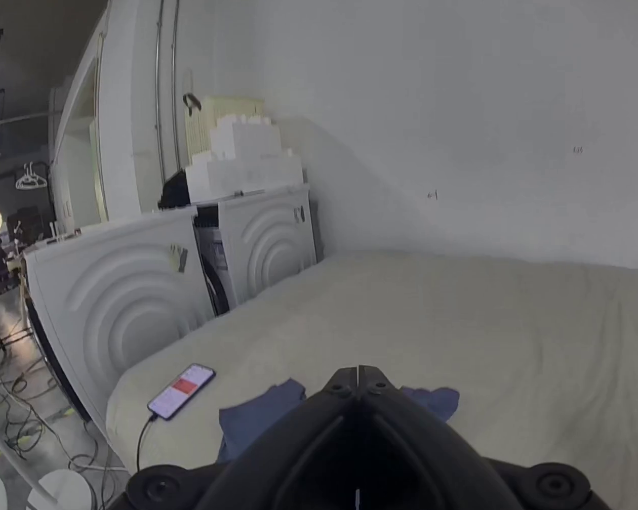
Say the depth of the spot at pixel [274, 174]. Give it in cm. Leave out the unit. 127.9
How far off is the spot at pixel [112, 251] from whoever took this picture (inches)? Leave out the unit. 26.4
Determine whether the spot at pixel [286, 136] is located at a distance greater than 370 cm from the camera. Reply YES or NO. NO
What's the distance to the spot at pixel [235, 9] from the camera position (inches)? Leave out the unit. 59.7
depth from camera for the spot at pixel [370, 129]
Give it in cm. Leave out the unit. 127.1
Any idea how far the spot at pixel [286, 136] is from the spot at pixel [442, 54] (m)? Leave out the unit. 0.943
